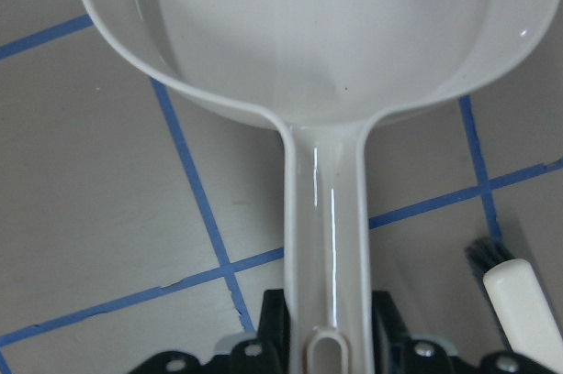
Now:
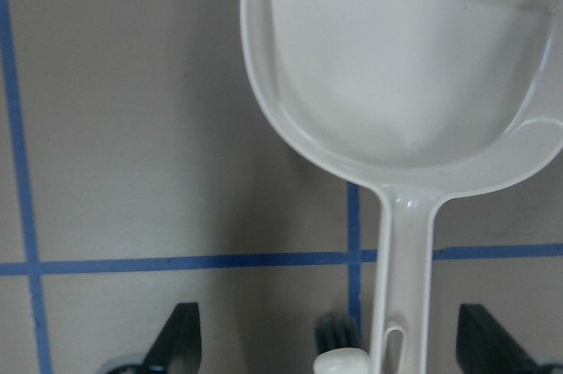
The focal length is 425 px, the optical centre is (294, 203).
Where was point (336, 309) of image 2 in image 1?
[480, 235]
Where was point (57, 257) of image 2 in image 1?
[243, 255]
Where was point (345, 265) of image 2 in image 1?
[479, 196]
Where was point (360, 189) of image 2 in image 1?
[475, 129]
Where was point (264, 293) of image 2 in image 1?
[416, 239]
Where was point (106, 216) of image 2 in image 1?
[273, 212]
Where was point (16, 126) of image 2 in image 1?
[183, 161]
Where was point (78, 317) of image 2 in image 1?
hidden
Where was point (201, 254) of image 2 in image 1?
hidden
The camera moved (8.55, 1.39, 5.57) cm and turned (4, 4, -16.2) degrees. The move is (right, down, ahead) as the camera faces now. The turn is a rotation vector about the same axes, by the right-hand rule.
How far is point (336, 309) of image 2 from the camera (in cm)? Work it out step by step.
In image 1: (480, 235)
Lens distortion: small
Corrected for the turn = (480, 235) rotated by (-4, -4, 16.2) degrees = (428, 309)
Shift in x = 428 - 336 = 92 px
Pixels from centre = 428 - 294 = 134 px
Depth = (focal length * move right - pixels from centre * move ahead) / shift = (425 * 8.55 - 134 * 5.57) / 92 = (3633.75 - 746.38) / 92 = 2887.37 / 92 = 31.4 cm
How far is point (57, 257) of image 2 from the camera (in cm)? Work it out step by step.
In image 1: (243, 255)
Lens distortion: small
Corrected for the turn = (243, 255) rotated by (-4, -4, 16.2) degrees = (195, 265)
Shift in x = 195 - 57 = 138 px
Pixels from centre = 195 - 294 = -99 px
Depth = (focal length * move right - pixels from centre * move ahead) / shift = (425 * 8.55 - (-99) * 5.57) / 138 = (3633.75 - (-551.43)) / 138 = 4185.18 / 138 = 30.3 cm
